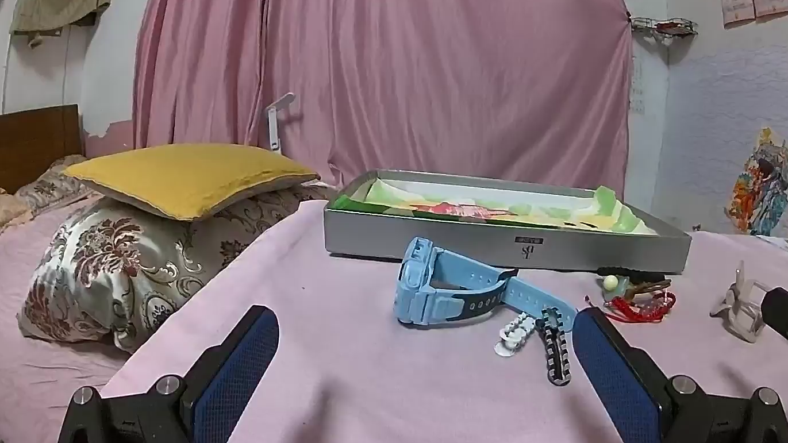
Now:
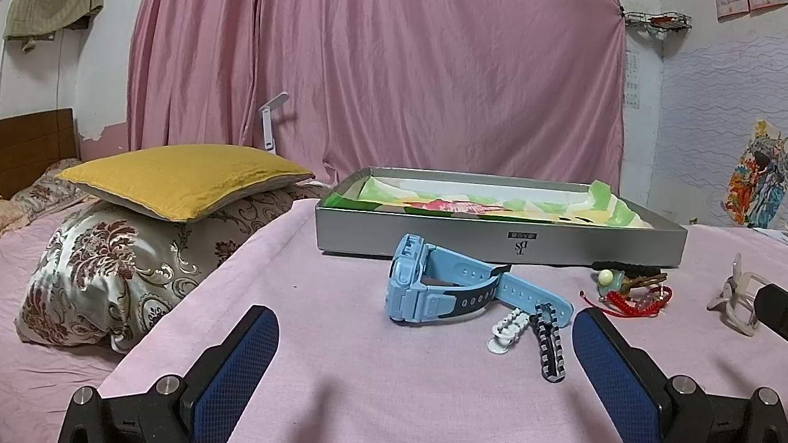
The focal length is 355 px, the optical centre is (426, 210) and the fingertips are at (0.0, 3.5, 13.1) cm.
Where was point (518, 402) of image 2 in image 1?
[524, 405]
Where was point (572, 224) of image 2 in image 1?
[578, 230]
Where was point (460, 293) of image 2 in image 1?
[468, 297]
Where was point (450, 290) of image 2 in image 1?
[458, 293]
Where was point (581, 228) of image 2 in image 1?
[586, 233]
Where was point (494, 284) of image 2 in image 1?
[501, 288]
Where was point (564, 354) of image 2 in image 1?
[569, 357]
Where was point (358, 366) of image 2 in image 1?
[367, 369]
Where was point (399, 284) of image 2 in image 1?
[408, 287]
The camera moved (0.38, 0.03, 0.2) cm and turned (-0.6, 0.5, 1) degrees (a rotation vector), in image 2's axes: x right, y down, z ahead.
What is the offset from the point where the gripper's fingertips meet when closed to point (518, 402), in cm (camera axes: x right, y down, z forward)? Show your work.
Same point in image 1: (524, 405)
Lens distortion: too large to triangulate
Depth ≈ 13.8 cm
Right of the camera ≈ 4.1 cm
Down from the camera ≈ 8.6 cm
From the fingertips = (right, down, depth) - fingertips = (4.1, 8.6, 13.8) - (0.0, 3.5, 13.1) = (4.1, 5.1, 0.7) cm
Would closing now pinch that exact spot? no
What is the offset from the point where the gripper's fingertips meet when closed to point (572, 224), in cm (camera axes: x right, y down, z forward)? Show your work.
Same point in image 1: (578, 230)
Lens distortion: small
With the camera's turn undone = (578, 230) rotated by (0.6, -0.5, -1) degrees = (575, 224)
Shift in x = 575 - 572 = 3 px, too small to triangulate
Depth ≈ 26.4 cm
Right of the camera ≈ 11.6 cm
Down from the camera ≈ 1.2 cm
From the fingertips = (right, down, depth) - fingertips = (11.6, 1.2, 26.4) - (0.0, 3.5, 13.1) = (11.6, -2.3, 13.3) cm
Would closing now pinch that exact spot? no
